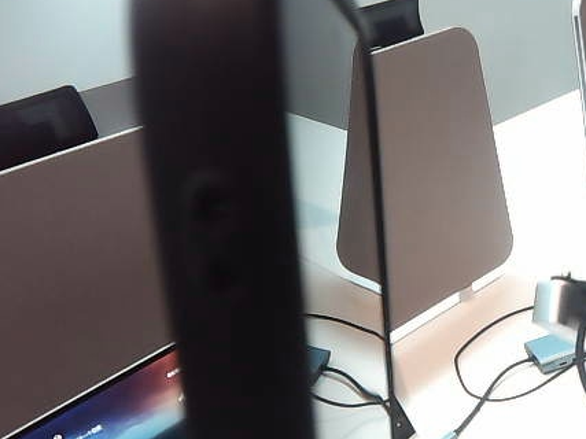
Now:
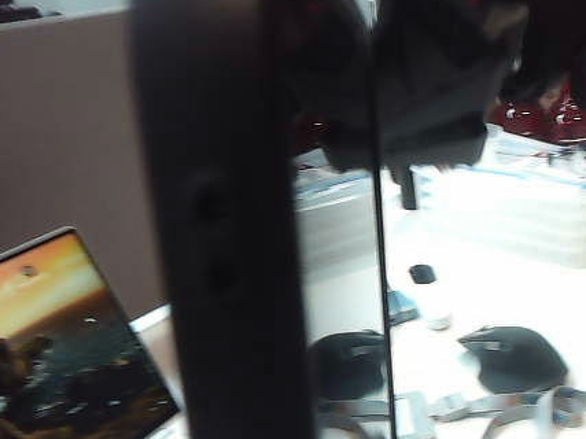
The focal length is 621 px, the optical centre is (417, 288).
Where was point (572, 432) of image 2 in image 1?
out of view
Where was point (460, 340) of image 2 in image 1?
out of view
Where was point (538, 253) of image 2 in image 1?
out of view
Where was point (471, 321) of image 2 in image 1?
out of view
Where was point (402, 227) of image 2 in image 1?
out of view
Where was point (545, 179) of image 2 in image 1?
out of view
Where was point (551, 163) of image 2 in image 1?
out of view
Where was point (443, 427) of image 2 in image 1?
out of view
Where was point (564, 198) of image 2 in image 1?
out of view
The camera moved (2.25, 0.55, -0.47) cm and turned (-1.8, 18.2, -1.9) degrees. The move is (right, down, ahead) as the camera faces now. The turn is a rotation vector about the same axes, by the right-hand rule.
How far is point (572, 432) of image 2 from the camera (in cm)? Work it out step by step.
In image 1: out of view, so can't triangulate
Depth ≈ 54.5 cm
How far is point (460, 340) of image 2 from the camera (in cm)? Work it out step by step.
In image 1: out of view, so can't triangulate
Depth ≈ 64.4 cm
